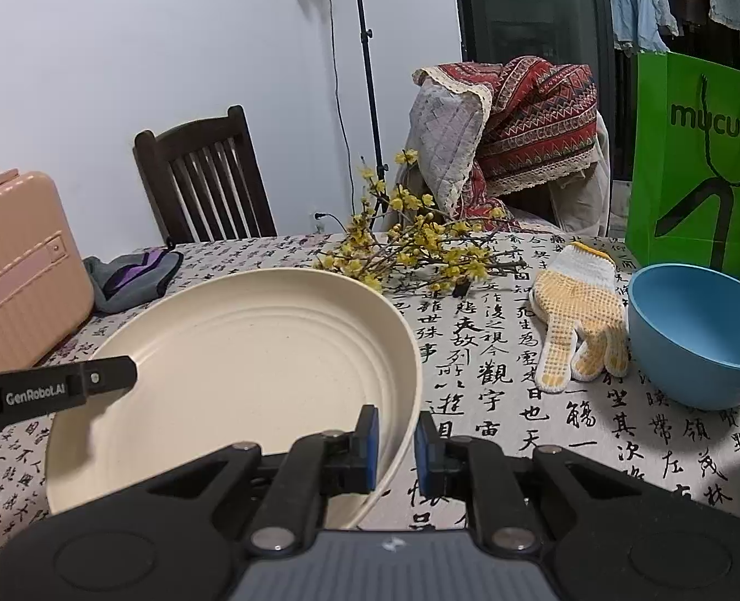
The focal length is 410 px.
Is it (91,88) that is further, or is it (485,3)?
(485,3)

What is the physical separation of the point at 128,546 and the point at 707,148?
0.539 meters

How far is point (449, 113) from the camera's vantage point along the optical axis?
86.7 centimetres

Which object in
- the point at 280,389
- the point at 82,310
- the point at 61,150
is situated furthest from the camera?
the point at 61,150

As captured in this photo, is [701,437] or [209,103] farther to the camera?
[209,103]

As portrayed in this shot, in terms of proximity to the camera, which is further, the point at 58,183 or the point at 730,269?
the point at 58,183

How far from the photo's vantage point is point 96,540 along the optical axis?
44 mm

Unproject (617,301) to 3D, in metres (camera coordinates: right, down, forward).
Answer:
(0.253, -0.002, 0.366)

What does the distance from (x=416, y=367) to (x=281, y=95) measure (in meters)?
1.479

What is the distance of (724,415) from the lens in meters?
0.226

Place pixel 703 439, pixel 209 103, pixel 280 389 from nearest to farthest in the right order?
pixel 280 389 → pixel 703 439 → pixel 209 103

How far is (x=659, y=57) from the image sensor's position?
0.311 metres

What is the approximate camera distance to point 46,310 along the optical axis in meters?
0.432

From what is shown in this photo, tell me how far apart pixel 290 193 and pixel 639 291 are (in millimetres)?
1364

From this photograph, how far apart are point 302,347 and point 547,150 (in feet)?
2.980

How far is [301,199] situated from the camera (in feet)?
5.146

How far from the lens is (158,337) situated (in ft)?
0.717

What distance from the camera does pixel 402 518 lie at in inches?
8.73

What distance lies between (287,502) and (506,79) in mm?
1006

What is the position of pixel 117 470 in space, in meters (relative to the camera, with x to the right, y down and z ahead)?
(-0.121, 0.078, 0.154)

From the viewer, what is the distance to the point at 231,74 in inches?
41.61

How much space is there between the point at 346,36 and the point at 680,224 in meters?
1.522

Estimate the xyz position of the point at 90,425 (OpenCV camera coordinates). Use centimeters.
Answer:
(-14.4, 6.1, 16.6)
